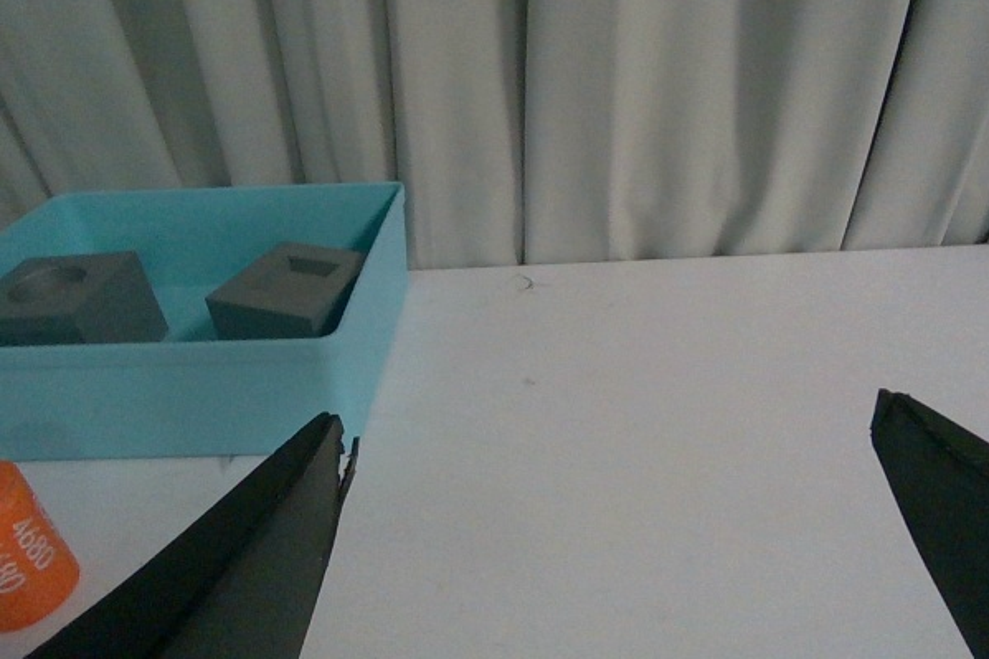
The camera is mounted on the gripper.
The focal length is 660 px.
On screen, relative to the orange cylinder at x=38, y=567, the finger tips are higher.
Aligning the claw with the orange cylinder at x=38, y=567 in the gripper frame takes 27cm to the left and 24cm down.
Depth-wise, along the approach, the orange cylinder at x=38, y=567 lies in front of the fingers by 14cm.
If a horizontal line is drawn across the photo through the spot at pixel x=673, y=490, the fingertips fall above it.
